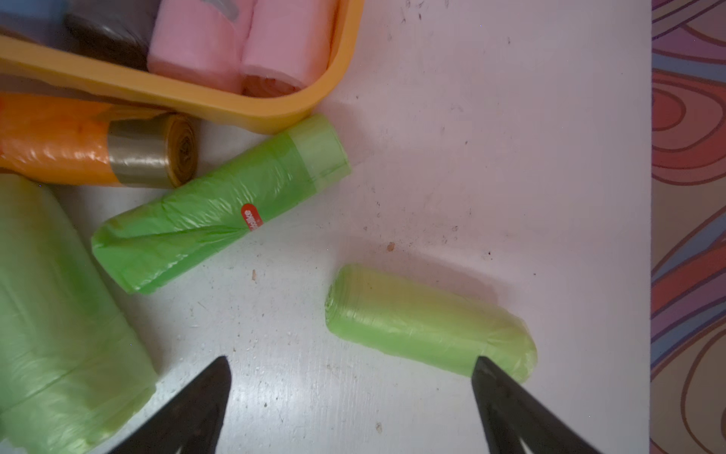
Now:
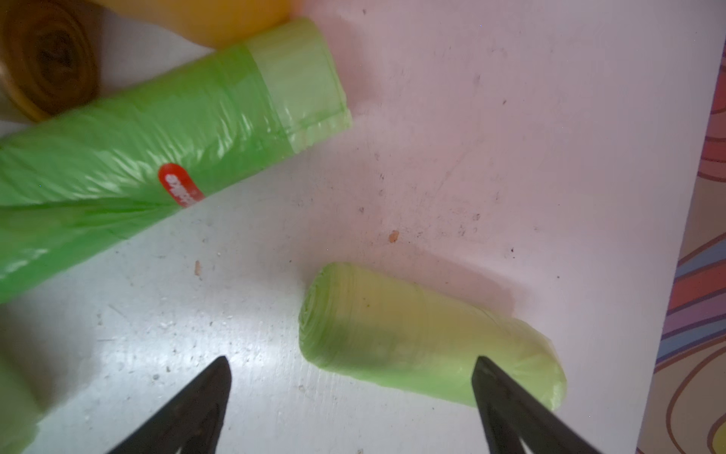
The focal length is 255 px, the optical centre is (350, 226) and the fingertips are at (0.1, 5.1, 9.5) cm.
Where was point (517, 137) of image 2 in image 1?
[480, 167]
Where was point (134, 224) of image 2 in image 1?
[225, 241]
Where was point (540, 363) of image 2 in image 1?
[511, 334]
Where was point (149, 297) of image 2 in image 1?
[223, 296]
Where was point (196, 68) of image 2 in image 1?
[260, 148]
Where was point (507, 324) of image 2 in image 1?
[482, 306]
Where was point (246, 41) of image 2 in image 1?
[287, 130]
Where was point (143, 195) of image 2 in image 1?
[232, 223]
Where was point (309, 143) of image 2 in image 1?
[326, 186]
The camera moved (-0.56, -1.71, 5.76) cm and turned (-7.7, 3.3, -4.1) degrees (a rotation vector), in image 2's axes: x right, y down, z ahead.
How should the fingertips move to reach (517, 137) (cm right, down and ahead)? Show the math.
In image 1: (480, 167)
Lens distortion: small
Corrected for the turn = (480, 167) rotated by (7.7, -3.3, 4.1) degrees = (472, 141)
Shift in x = 472 - 517 = -45 px
Pixels from centre = 472 - 350 = 122 px
Depth = (focal length × move right - pixels from centre × move ahead) / shift = (255 × (-0.56) - 122 × 5.76) / (-45) = (-142.8 - 702.72) / (-45) = -845.52 / (-45) = 18.8 cm
Right of the camera ≈ 12.3 cm
Down from the camera ≈ -6.1 cm
Offset = (right, down, depth) - fingertips = (12.3, -6.1, 18.8) - (0.1, 5.1, 9.5) = (12.2, -11.2, 9.3) cm
Would the fingertips close on that exact spot? no
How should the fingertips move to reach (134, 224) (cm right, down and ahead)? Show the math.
In image 1: (225, 241)
Lens distortion: small
Corrected for the turn = (225, 241) rotated by (7.7, -3.3, 4.1) degrees = (206, 197)
Shift in x = 206 - 134 = 72 px
Pixels from centre = 206 - 350 = -144 px
Depth = (focal length × move right - pixels from centre × move ahead) / shift = (255 × (-0.56) - (-144) × 5.76) / 72 = (-142.8 - (-829.44)) / 72 = 686.64 / 72 = 9.5 cm
Right of the camera = (x - centre x) × depth / focal length = (134 - 350) × 9.5 / 255 = -8.0 cm
Down from the camera = (y - centre y) × depth / focal length = (224 - 226) × 9.5 / 255 = -0.1 cm
Offset = (right, down, depth) - fingertips = (-8.0, -0.1, 9.5) - (0.1, 5.1, 9.5) = (-8.1, -5.2, 0.0) cm
Would the fingertips close on that exact spot? no
